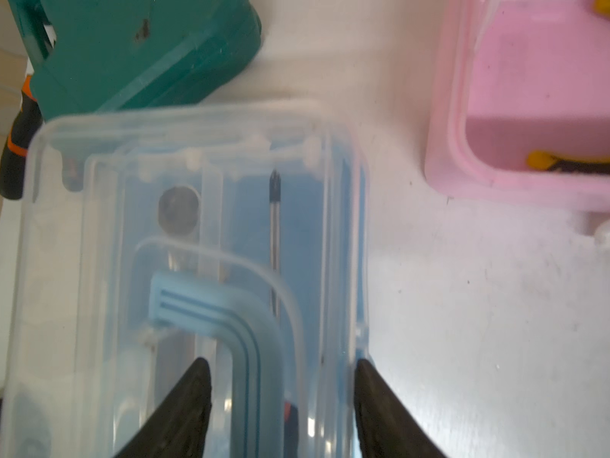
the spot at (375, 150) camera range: 0.20 meters.
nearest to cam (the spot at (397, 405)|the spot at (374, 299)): The spot at (397, 405).
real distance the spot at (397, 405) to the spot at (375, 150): 0.17 meters.
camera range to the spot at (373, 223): 0.20 meters.
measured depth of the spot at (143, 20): 0.17 meters.
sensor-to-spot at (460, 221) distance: 0.19 meters.
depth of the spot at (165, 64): 0.17 meters.
